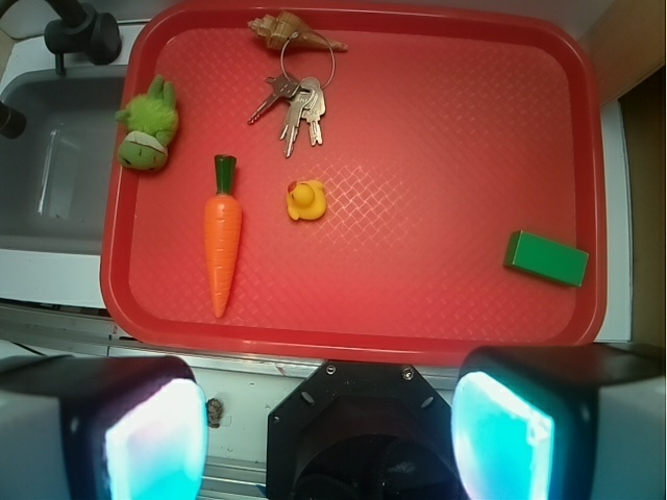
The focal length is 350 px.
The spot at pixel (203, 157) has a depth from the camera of 29.9 cm.
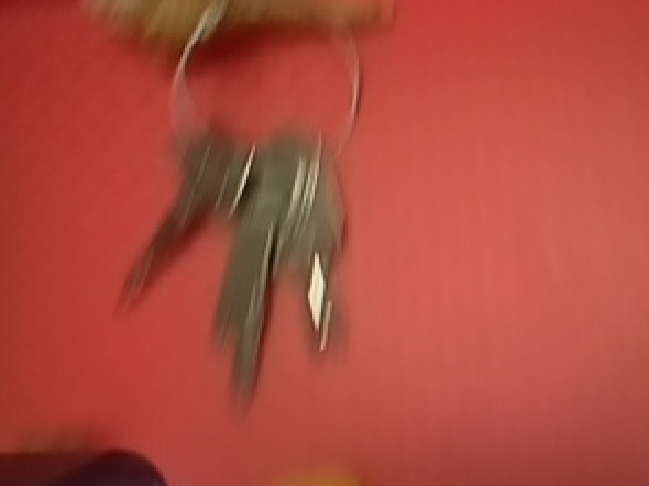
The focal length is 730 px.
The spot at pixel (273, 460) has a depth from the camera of 19.8 cm.
